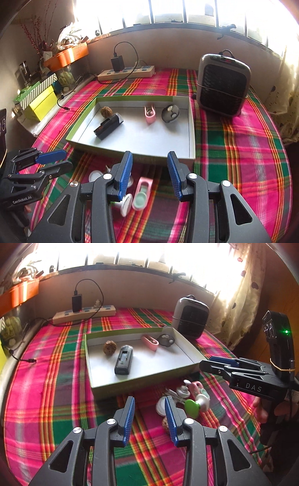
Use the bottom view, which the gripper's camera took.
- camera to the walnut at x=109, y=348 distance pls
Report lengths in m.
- It's about 0.217 meters away.
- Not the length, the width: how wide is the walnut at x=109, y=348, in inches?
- About 1.2 inches.
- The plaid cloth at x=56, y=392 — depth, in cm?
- Looks like 14.8 centimeters.
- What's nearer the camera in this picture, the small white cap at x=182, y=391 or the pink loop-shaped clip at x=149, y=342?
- That would be the small white cap.
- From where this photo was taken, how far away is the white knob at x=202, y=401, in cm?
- Looks like 16.8 centimeters.
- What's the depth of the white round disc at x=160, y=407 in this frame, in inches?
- 6.3 inches from the camera.
